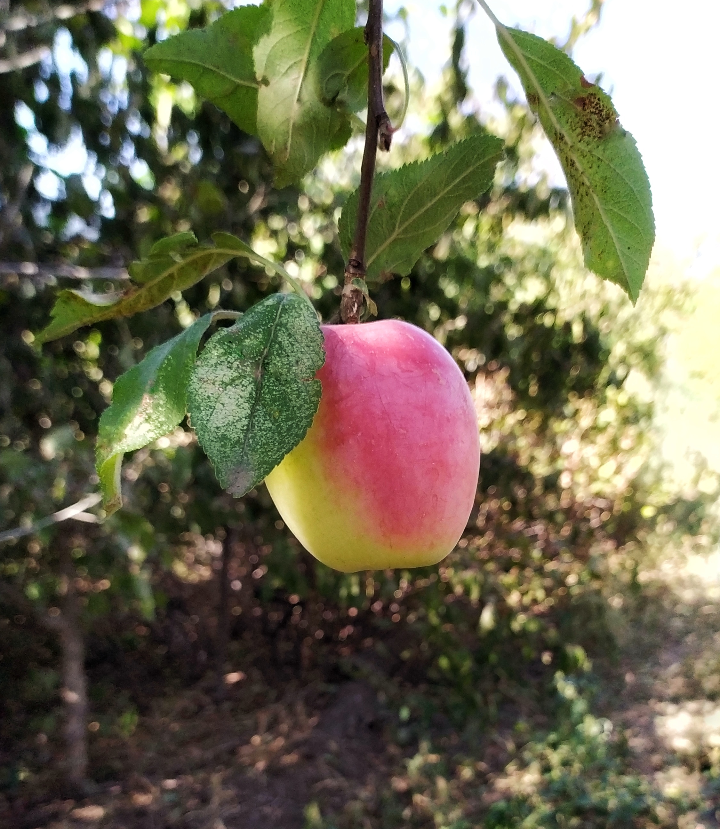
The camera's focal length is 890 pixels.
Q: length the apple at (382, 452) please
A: 7.1 cm.
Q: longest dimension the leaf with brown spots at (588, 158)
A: 9.2 cm.
